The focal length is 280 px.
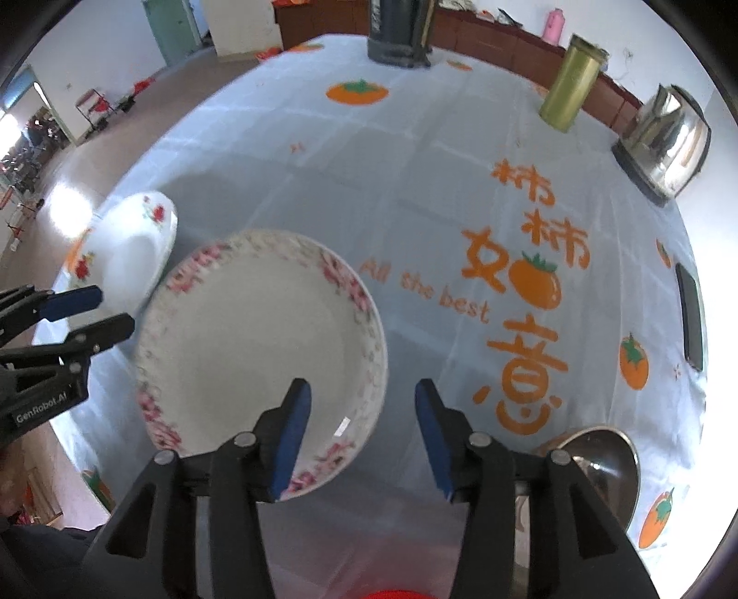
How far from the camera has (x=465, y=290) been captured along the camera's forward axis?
20.7 cm

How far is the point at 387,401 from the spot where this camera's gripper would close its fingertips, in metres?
0.058

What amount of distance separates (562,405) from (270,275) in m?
0.249

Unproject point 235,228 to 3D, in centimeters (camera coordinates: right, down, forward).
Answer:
(-11.5, -8.0, 23.3)

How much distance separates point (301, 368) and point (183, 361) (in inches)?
3.77

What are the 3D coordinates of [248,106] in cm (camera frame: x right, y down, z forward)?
(-17.0, -31.7, 31.6)

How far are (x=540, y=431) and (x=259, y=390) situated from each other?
209 mm

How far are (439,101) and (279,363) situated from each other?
0.398 metres

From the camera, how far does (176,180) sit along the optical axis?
265 millimetres

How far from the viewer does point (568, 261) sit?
8.53 inches

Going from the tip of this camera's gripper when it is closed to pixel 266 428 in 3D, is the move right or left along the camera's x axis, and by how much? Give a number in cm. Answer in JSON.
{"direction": "left", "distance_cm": 3.1}

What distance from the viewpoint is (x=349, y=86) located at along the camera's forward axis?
32.4 centimetres

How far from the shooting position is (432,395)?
0.101 m

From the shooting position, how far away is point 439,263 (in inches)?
8.47

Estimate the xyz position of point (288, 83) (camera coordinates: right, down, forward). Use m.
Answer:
(-0.120, -0.387, 0.340)

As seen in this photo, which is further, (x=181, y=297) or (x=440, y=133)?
(x=440, y=133)

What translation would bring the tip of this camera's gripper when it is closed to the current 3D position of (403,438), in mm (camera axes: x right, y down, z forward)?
(27, 45, 44)

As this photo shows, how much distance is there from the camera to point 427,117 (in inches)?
11.41

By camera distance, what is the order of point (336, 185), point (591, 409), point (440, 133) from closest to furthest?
point (591, 409)
point (336, 185)
point (440, 133)

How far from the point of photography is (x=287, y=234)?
0.587ft

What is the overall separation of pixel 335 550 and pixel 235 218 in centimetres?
28.9

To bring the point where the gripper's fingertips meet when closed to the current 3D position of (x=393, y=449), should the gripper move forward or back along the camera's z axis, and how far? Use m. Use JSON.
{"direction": "forward", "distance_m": 0.041}

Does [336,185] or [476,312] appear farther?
[336,185]

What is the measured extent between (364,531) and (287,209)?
26.7cm

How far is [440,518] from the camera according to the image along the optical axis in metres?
0.152

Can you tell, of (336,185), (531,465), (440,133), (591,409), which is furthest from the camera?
(440,133)

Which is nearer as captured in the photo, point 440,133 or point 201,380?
point 201,380
